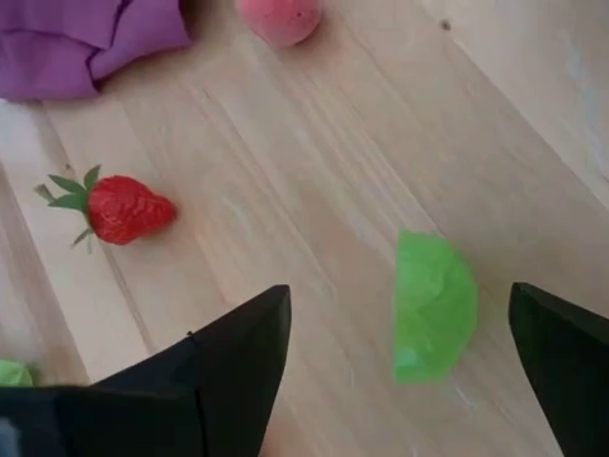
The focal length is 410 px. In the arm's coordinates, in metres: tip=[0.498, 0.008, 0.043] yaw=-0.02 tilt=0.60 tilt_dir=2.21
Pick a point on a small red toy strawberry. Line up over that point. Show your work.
Small red toy strawberry: pixel (124, 211)
Spot straight below the gripper: (411, 297)
Error right in the picture ~ -0.130 m
Error up in the picture ~ 0.033 m
Picture right, in the arm's axes = (cos(yaw), sin(yaw)) = (cos(-0.02), sin(-0.02)) = (1.000, -0.020)
Picture up, in the arm's axes = (-sin(yaw), cos(yaw)) = (0.020, 1.000)
Move = error right * picture right + error up * picture up = -0.130 * (1.000, -0.020) + 0.033 * (0.020, 1.000) = (-0.129, 0.036) m
New position = tip + move = (0.498, 0.008) + (-0.129, 0.036) = (0.369, 0.044) m
Distance to move = sqrt((-0.129)**2 + 0.036**2) = 0.134 m
Lined up to begin with (within 0.02 m)? 0.134 >= 0.02, so no
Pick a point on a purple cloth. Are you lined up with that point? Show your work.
Purple cloth: pixel (48, 62)
Spot straight below the gripper: (411, 297)
Error right in the picture ~ -0.199 m
Error up in the picture ~ 0.118 m
Picture right, in the arm's axes = (cos(yaw), sin(yaw)) = (cos(-0.02), sin(-0.02)) = (1.000, -0.020)
Picture up, in the arm's axes = (-sin(yaw), cos(yaw)) = (0.020, 1.000)
Move = error right * picture right + error up * picture up = -0.199 * (1.000, -0.020) + 0.118 * (0.020, 1.000) = (-0.197, 0.122) m
New position = tip + move = (0.498, 0.008) + (-0.197, 0.122) = (0.301, 0.130) m
Distance to move = sqrt((-0.197)**2 + 0.122**2) = 0.232 m
Lined up (within 0.02 m)? 0.232 >= 0.02, so no
